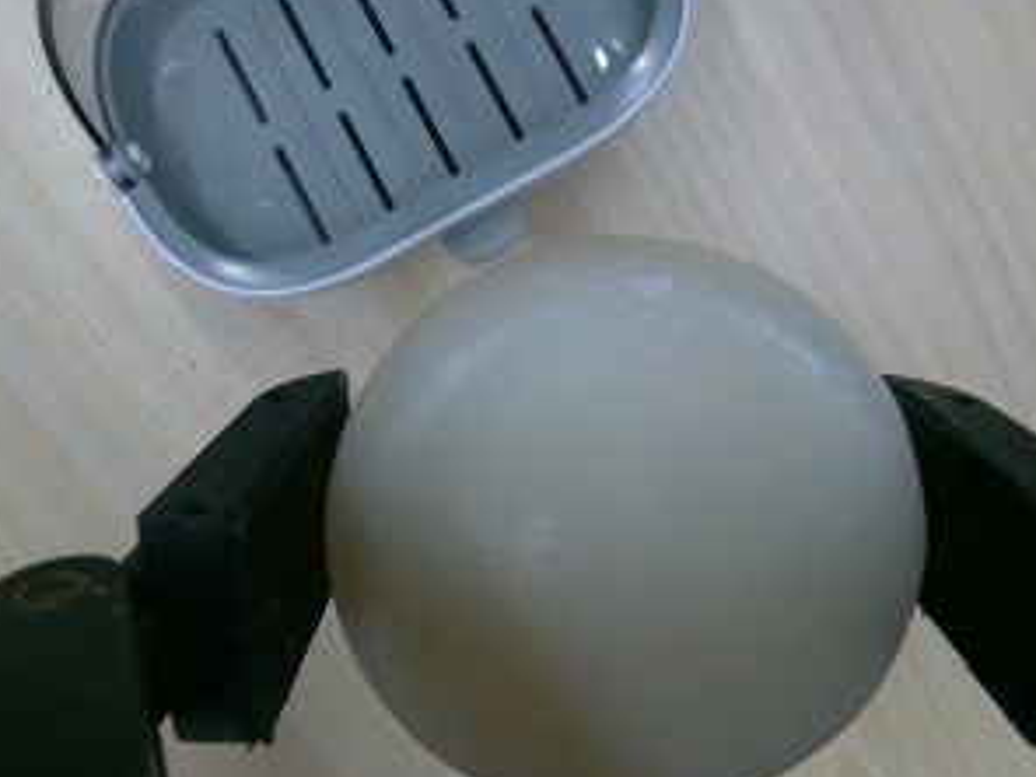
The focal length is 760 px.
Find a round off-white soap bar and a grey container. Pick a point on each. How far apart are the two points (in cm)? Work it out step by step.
Round off-white soap bar: at (631, 530), depth ≈ 7.6 cm
Grey container: at (330, 103), depth ≈ 18.3 cm
Offset across the image ≈ 10.1 cm
Depth offset = 18.3 - 7.6 = 10.7 cm
Distance = √(offset across the image² + depth offset²) = √(10.1² + 10.7²) = 14.7 cm
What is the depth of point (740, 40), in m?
0.210
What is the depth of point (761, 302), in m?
0.078
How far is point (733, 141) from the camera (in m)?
0.216
